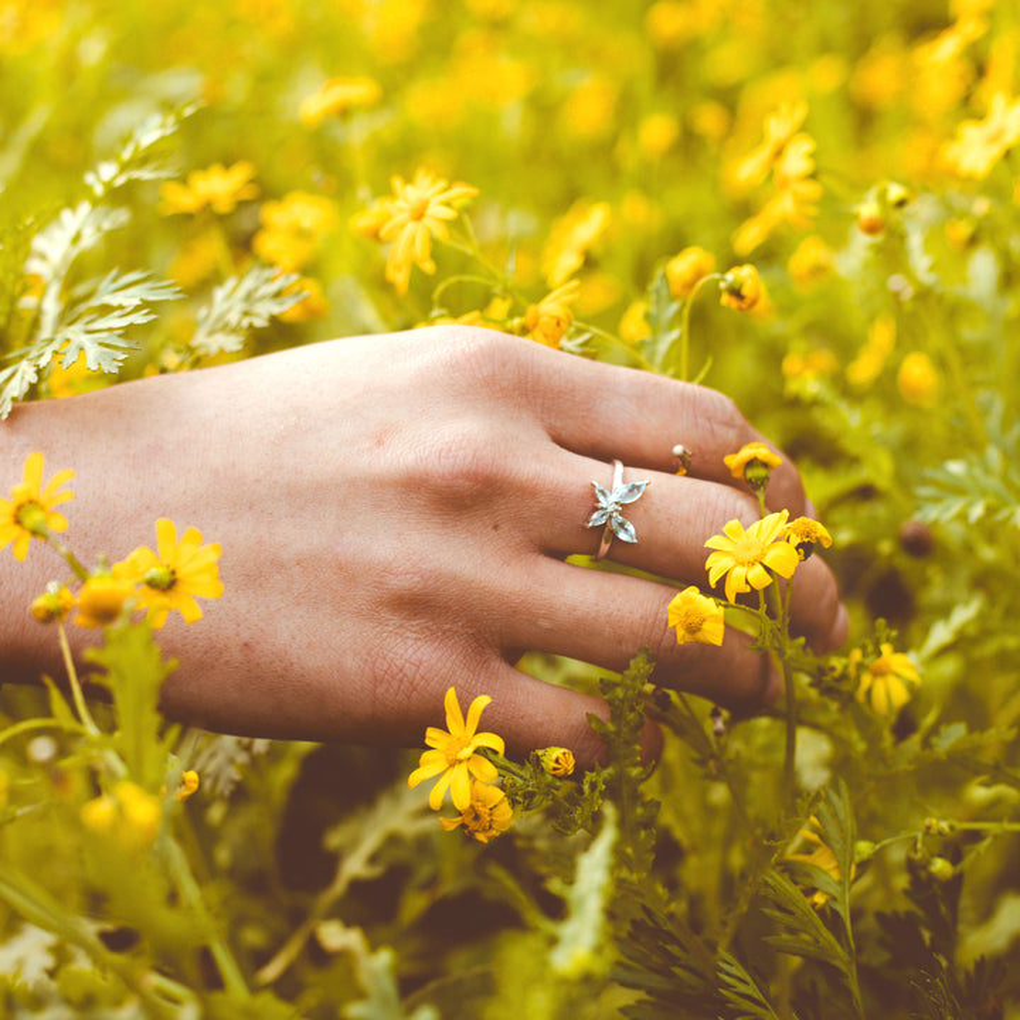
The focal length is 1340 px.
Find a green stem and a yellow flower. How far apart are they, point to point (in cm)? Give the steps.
Green stem: at (204, 920), depth: about 21.7 cm
Yellow flower: at (456, 754), depth: about 26.4 cm
Offset in the image plane: about 4.3 cm
Depth offset = 26.4 - 21.7 = 4.7 cm
Total distance = sqrt(offset in the image plane^2 + depth offset^2) = sqrt(4.3^2 + 4.7^2) = 6.4 cm
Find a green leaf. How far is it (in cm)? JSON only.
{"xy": [587, 905], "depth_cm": 20.9}
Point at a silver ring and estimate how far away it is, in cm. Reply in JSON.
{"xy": [614, 509], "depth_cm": 27.9}
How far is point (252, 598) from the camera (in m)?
0.273
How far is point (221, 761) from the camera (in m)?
0.291
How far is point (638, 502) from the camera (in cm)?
28.2
